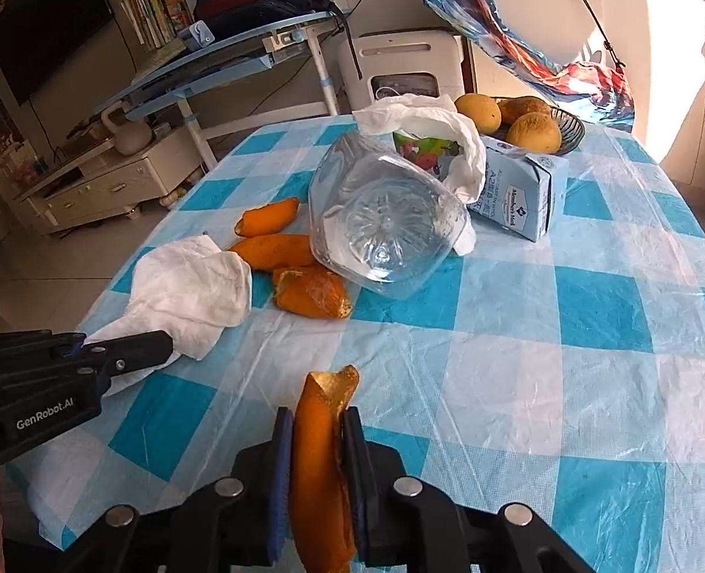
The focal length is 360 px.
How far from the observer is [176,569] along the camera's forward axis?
0.135 ft

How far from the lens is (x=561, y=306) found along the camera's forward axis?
0.17 m

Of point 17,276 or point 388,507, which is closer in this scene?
point 388,507

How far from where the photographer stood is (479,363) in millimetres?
155

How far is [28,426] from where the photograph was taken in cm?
7.2

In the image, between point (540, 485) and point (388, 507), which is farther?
point (540, 485)

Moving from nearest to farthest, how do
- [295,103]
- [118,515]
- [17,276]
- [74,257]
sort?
[118,515], [295,103], [74,257], [17,276]

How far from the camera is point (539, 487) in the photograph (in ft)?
0.35

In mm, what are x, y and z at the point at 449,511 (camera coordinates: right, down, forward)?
(21, 46, 62)

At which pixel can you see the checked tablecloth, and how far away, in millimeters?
(580, 361), 142 millimeters

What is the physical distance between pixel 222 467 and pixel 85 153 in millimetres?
1778

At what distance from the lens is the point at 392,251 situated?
0.515 ft

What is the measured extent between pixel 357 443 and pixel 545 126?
11.75 inches

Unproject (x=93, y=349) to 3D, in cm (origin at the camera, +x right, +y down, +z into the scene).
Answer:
(-11.5, 2.5, 12.7)

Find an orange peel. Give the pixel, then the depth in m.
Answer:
[322, 466], 0.096 m

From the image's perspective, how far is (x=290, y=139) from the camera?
40.5 cm

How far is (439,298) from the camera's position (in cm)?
18.9

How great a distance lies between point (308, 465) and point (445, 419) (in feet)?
0.22

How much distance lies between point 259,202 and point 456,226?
20.7cm
